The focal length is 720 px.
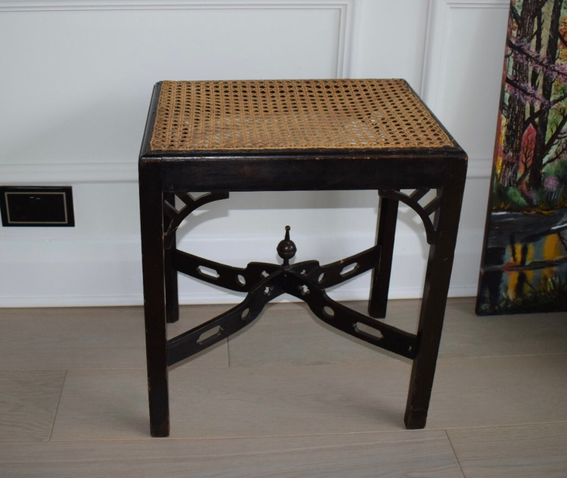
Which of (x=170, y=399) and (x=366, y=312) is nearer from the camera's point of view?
(x=170, y=399)

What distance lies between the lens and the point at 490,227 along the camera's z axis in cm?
154

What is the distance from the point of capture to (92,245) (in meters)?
1.55

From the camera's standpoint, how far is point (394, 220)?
57.6 inches

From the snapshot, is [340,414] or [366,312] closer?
[340,414]

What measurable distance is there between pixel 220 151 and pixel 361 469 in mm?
562

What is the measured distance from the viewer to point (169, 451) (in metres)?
1.20

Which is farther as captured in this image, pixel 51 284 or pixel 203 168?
pixel 51 284

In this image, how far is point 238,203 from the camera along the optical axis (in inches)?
60.7

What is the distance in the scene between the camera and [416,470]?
118 cm

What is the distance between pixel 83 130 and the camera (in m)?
1.46

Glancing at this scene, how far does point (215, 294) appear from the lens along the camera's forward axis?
1612 mm

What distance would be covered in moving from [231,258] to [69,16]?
588 mm

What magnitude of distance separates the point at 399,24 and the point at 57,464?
1013mm

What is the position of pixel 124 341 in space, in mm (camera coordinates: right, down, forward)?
(-324, 209, 1481)

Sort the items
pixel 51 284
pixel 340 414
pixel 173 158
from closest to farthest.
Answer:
pixel 173 158 < pixel 340 414 < pixel 51 284

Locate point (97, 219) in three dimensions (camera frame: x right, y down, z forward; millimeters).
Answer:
(-395, -41, 1539)

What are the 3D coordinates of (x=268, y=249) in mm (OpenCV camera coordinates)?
(-32, 23, 1585)

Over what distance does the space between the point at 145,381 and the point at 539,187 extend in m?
0.89

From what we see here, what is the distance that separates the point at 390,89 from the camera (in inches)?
50.3

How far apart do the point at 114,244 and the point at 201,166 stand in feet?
1.94

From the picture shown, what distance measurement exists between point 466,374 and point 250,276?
1.51 ft

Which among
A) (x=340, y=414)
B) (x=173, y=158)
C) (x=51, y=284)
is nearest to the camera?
(x=173, y=158)
